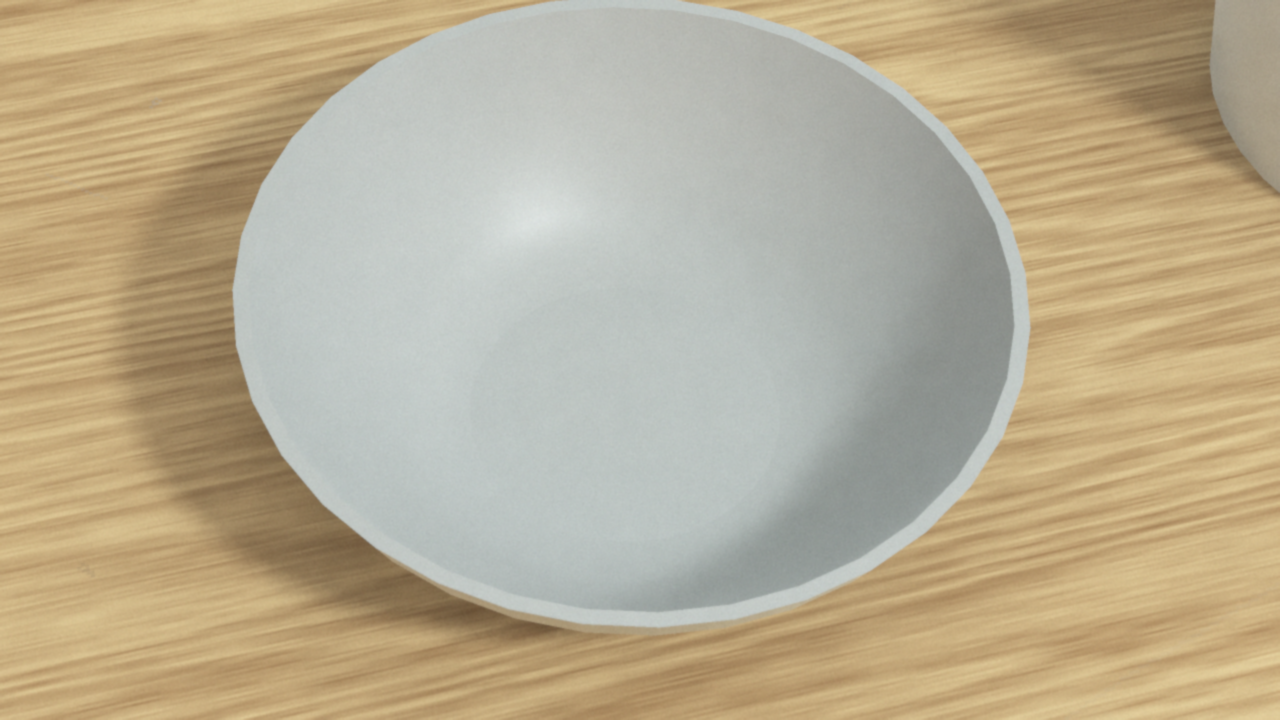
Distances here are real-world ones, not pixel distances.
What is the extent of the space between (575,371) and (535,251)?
0.03m

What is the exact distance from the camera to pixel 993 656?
1.547 ft

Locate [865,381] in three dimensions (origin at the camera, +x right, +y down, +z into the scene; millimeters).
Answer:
(46, 4, 496)

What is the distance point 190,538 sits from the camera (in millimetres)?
479

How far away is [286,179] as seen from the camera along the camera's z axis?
47.6cm

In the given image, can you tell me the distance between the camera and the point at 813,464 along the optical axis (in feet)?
1.61

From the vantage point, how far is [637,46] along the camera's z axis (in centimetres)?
51.1

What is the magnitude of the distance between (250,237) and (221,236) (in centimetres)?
6.2

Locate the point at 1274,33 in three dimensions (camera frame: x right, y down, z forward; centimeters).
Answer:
(13.4, -6.9, 51.2)

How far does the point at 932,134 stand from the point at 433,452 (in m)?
0.12

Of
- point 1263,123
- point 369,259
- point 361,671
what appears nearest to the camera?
point 361,671

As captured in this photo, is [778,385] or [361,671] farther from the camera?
[778,385]

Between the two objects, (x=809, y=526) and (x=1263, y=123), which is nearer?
(x=809, y=526)

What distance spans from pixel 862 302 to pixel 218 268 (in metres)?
0.14

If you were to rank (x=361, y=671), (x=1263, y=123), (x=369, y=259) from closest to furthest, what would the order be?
(x=361, y=671) < (x=369, y=259) < (x=1263, y=123)

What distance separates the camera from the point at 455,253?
1.674 ft

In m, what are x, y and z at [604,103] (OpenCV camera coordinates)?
(-0.008, -0.055, 0.516)

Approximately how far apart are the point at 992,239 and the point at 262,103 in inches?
6.88

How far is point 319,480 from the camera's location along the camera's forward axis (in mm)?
433

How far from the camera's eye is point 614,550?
1.565ft

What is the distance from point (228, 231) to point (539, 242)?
69mm

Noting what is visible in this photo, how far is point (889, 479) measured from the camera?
0.47 meters
